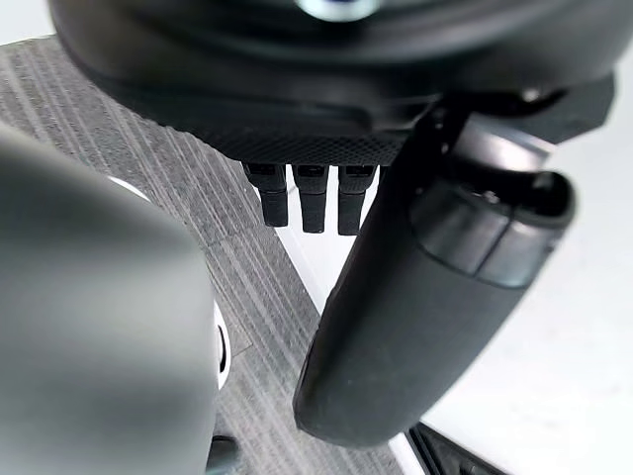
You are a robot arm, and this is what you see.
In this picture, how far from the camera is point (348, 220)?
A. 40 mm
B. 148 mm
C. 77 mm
B.
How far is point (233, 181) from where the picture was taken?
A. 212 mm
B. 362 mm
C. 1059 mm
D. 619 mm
D.
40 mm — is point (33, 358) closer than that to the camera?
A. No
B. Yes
A.
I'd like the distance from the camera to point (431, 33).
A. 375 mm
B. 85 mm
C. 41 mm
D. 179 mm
C.
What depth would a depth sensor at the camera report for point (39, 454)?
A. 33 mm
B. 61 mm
B.
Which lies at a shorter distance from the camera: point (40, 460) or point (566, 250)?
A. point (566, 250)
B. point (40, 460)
B.
